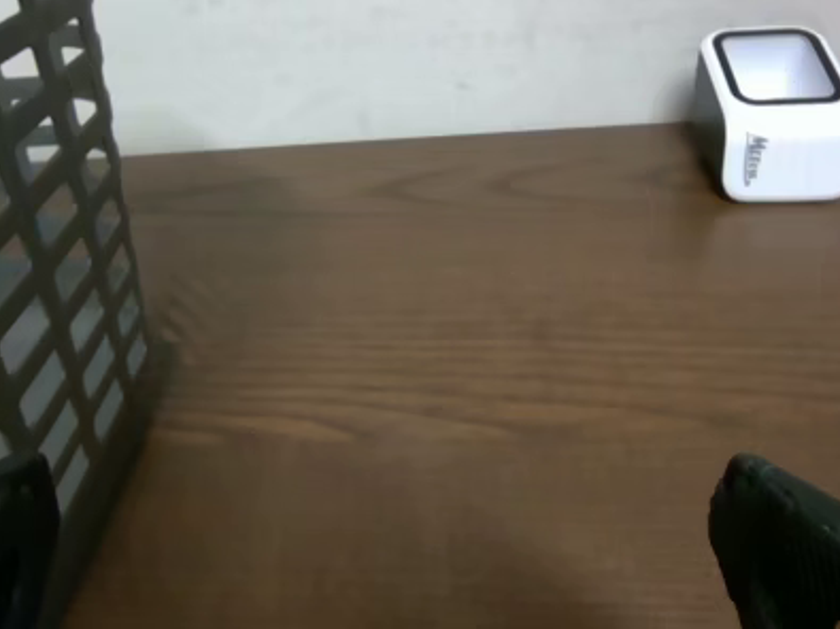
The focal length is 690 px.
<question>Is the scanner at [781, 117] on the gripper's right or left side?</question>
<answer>right</answer>
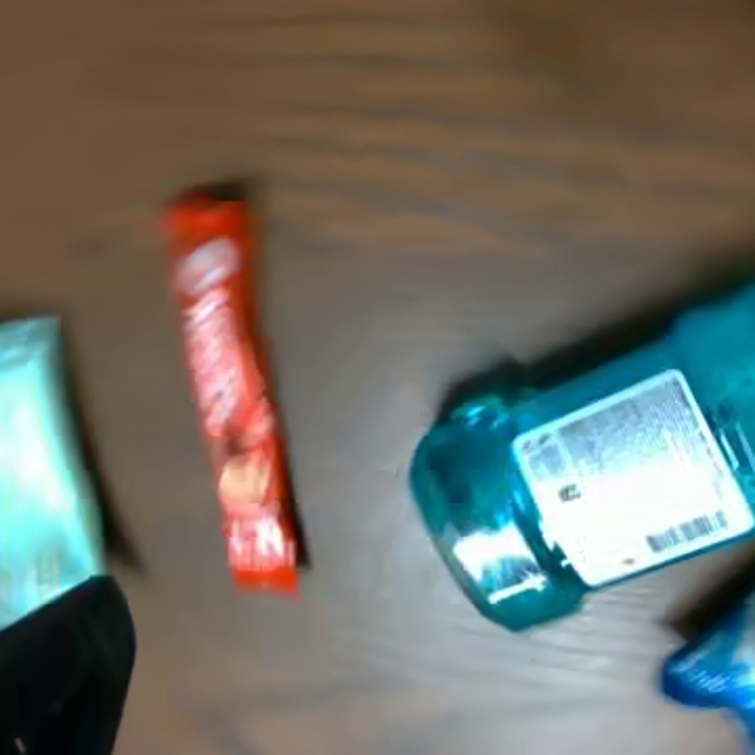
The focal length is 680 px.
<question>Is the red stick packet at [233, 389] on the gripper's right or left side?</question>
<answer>left</answer>
